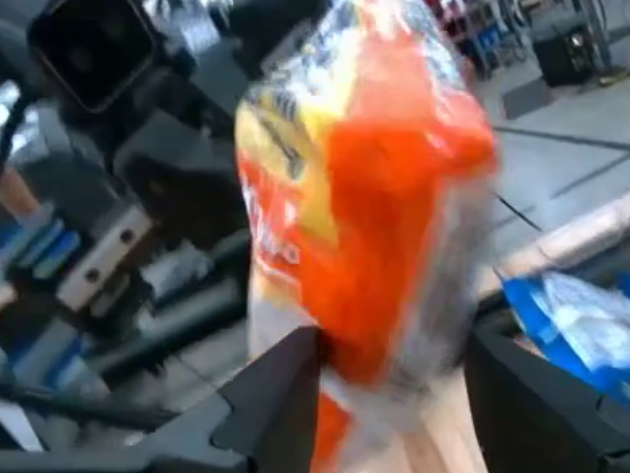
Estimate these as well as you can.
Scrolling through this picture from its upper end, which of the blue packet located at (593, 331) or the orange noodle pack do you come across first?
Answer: the orange noodle pack
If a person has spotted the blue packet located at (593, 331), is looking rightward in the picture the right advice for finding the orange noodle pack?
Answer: no
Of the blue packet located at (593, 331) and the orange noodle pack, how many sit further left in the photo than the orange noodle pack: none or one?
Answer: none
